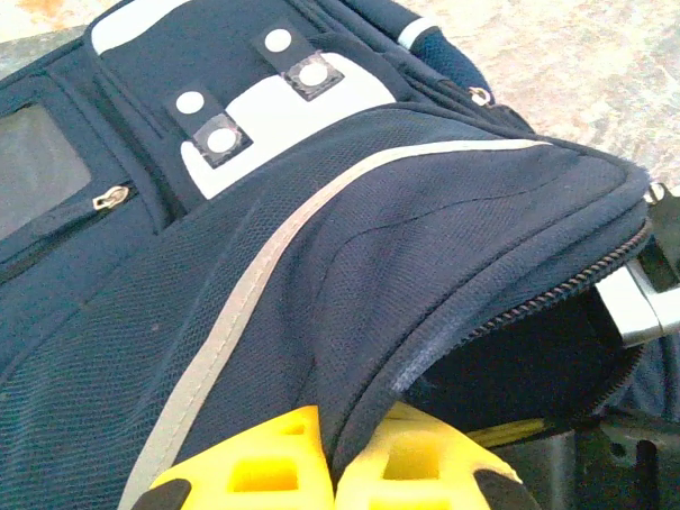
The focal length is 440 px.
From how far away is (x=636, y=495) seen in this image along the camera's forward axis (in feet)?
0.314

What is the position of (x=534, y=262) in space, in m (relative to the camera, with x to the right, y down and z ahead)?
(0.034, 0.001, 0.078)

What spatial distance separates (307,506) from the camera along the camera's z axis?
5.6cm

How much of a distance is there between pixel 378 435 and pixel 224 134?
0.187 meters

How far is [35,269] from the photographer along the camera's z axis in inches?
8.10

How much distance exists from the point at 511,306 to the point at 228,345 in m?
0.082

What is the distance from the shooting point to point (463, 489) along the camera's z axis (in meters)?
0.058

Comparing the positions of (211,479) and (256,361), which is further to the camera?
(256,361)

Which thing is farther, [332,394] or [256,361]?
[256,361]

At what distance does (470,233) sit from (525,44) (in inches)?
13.73

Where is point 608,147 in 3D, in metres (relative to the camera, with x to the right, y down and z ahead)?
(0.201, -0.080, 0.329)

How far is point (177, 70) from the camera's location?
0.800 feet

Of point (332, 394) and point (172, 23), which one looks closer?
point (332, 394)

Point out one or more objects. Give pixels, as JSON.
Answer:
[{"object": "student bag", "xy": [265, 211]}]

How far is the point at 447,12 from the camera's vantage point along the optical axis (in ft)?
1.237

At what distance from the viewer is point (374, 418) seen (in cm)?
7.0

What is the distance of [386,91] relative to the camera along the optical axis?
233 millimetres

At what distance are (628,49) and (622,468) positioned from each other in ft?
1.263
